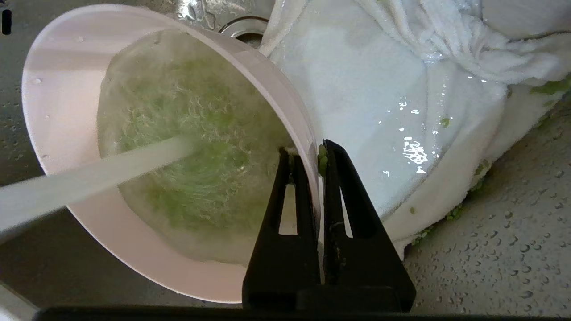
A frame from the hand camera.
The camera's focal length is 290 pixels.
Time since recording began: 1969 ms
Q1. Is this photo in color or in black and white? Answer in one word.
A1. Color

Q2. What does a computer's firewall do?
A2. It monitors network traffic and blocks connections that its rules don't allow.

Q3. i need the depth for the wet white towel located at [365, 88]
(Unit: millimetres) Return JSON.
A3. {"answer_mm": 318}

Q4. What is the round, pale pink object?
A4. It is a bowl or basin.

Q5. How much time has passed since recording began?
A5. 1969 ms

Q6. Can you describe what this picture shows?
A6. A black gripper holds the rim of a pale pink container as water pours into it, with green bits swirling inside and a wet white cloth beside it in a metal sink.

